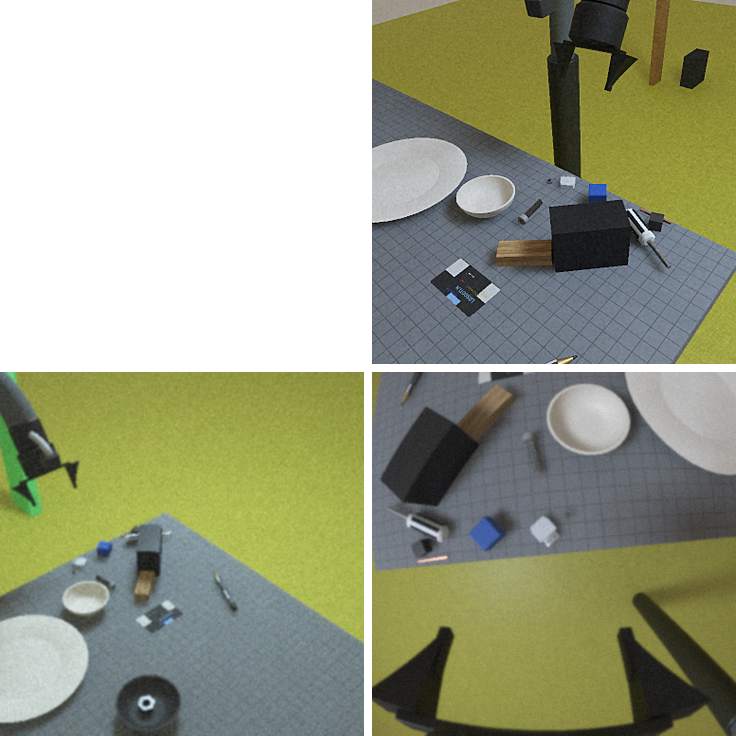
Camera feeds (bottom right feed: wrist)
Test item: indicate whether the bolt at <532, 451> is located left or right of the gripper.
left

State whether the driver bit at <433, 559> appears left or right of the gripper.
left

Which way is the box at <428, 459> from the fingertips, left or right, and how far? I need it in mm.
116mm left

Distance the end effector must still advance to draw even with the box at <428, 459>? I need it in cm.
14.9cm

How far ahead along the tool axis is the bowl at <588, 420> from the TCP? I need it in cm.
22.8cm

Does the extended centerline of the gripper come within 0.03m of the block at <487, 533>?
nope

